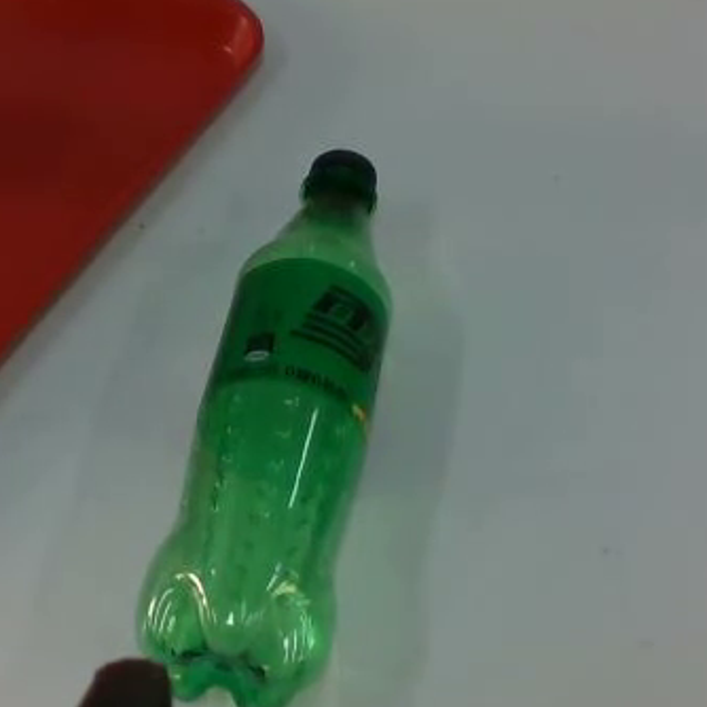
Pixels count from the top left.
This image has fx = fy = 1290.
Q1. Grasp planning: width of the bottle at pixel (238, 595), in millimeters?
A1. 59mm.

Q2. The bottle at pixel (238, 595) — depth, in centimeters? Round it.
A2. 40cm.

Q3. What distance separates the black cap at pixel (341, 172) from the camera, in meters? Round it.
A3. 0.53m.

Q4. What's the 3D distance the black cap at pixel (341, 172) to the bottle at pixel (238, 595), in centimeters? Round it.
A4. 21cm.

